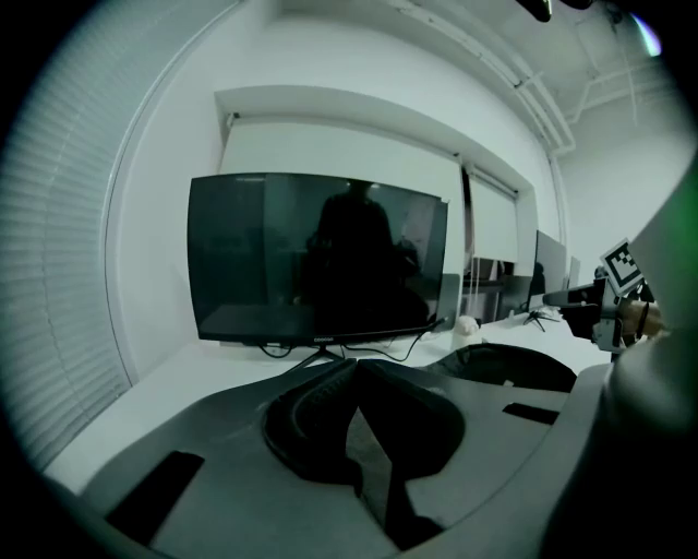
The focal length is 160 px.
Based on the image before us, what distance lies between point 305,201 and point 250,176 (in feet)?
0.422

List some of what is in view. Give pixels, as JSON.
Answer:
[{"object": "backpack", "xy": [506, 366]}]

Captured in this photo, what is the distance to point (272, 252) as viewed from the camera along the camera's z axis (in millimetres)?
306

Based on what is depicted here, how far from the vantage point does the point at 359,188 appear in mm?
319

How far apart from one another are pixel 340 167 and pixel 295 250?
0.537 meters

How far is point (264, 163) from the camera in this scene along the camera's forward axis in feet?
1.840

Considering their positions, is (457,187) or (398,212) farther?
(457,187)

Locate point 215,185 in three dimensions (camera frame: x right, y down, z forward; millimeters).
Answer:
(-280, -193, 253)

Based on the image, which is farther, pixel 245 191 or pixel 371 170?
pixel 371 170

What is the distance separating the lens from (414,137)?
27.39 inches

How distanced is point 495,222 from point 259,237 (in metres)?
1.459

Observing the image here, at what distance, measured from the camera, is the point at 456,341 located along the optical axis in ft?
1.364

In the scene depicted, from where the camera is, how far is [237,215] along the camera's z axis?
0.908 feet

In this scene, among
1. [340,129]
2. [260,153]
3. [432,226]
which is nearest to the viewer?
[432,226]

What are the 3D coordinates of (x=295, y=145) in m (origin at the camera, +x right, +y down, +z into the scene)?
(-0.247, -0.579, 0.579)

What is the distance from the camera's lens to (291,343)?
0.356m

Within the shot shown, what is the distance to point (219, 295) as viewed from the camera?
295 millimetres

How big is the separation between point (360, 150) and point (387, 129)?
0.743ft
